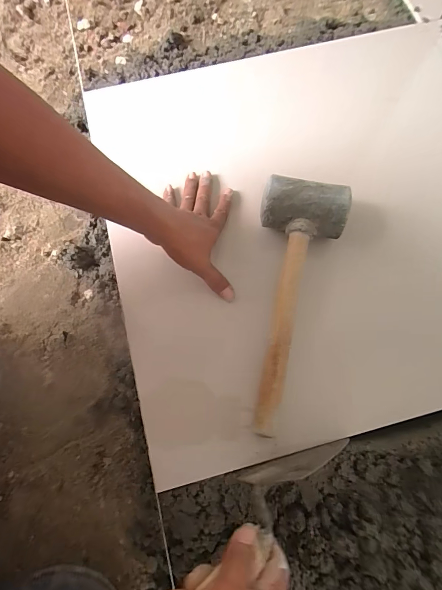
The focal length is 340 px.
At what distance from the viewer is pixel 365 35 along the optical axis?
56.9 cm

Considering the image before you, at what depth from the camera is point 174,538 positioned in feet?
1.236

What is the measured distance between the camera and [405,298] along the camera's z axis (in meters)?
0.458

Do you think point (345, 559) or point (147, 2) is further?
point (147, 2)

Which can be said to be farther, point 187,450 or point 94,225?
point 187,450

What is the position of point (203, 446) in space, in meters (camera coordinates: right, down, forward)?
(-0.040, 0.346, 0.769)

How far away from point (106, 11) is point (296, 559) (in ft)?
3.053

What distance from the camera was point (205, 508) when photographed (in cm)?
36.4

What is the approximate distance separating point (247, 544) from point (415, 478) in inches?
9.21

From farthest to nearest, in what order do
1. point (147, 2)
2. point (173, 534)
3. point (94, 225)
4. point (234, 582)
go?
point (147, 2)
point (94, 225)
point (173, 534)
point (234, 582)

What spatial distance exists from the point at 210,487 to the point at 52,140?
0.372 meters

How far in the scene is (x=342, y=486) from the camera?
0.368 metres

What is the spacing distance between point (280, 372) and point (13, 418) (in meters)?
0.339

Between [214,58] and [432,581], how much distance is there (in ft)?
2.463

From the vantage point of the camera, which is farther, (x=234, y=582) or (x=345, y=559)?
(x=345, y=559)

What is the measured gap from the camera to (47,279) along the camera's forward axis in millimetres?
506

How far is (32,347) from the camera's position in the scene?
1.505 ft

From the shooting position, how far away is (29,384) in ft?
1.447

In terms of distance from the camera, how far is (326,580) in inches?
13.02

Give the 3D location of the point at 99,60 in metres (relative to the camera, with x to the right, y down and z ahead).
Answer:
(-0.225, -0.435, 0.625)

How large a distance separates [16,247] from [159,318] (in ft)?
1.067

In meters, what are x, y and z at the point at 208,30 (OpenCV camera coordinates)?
(-0.024, -0.507, 0.645)

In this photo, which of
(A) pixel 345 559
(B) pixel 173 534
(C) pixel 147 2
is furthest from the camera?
(C) pixel 147 2
